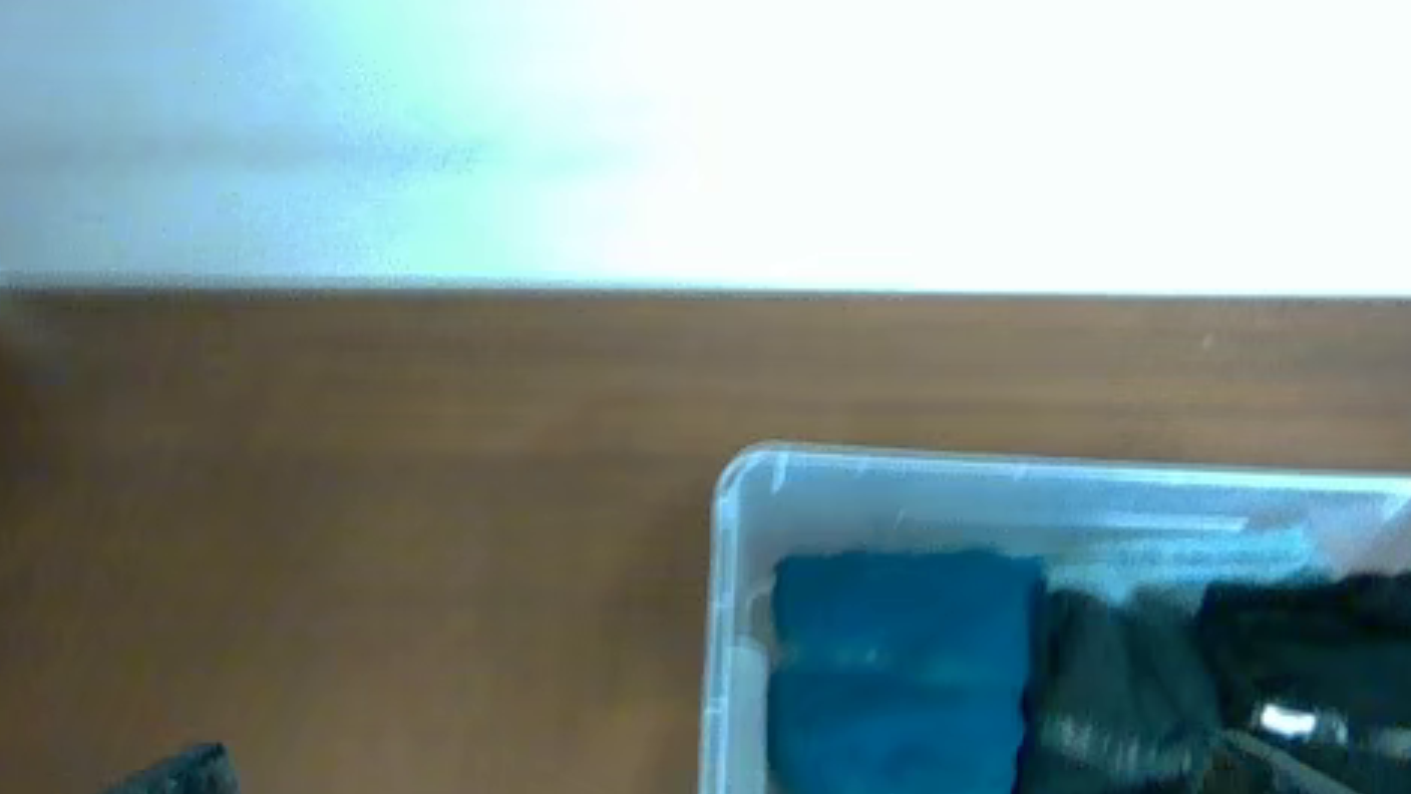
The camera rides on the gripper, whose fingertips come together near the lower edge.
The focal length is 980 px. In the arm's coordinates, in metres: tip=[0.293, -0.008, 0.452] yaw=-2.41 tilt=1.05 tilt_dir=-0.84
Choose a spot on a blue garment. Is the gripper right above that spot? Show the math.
Blue garment: pixel (919, 615)
Going straight down, the gripper lands: below the picture
Gap right in the picture ≈ 0.096 m
Gap up in the picture ≈ 0.169 m
Picture right, in the arm's axes = (cos(yaw), sin(yaw)) = (cos(-2.41), sin(-2.41)) = (-0.744, -0.668)
Picture up, in the arm's axes = (-sin(yaw), cos(yaw)) = (0.668, -0.744)
Move = gap right × picture right + gap up × picture up = 0.096 × (-0.744, -0.668) + 0.169 × (0.668, -0.744) = (0.041, -0.190) m
New position = tip + move = (0.293, -0.008) + (0.041, -0.190) = (0.334, -0.198) m
Length of the move = √(0.041² + (-0.190)²) = 0.194 m
Lined up (within 0.02 m)? 0.194 ≥ 0.02, so no
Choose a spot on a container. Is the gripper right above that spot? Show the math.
Container: pixel (804, 494)
Going straight down, the gripper lands: below the picture
Gap right in the picture ≈ 0.045 m
Gap up in the picture ≈ 0.247 m
Picture right, in the arm's axes = (cos(yaw), sin(yaw)) = (cos(-2.41), sin(-2.41)) = (-0.744, -0.668)
Picture up, in the arm's axes = (-sin(yaw), cos(yaw)) = (0.668, -0.744)
Move = gap right × picture right + gap up × picture up = 0.045 × (-0.744, -0.668) + 0.247 × (0.668, -0.744) = (0.132, -0.214) m
New position = tip + move = (0.293, -0.008) + (0.132, -0.214) = (0.425, -0.222) m
Length of the move = √(0.132² + (-0.214)²) = 0.251 m
Lined up (within 0.02 m)? 0.251 ≥ 0.02, so no
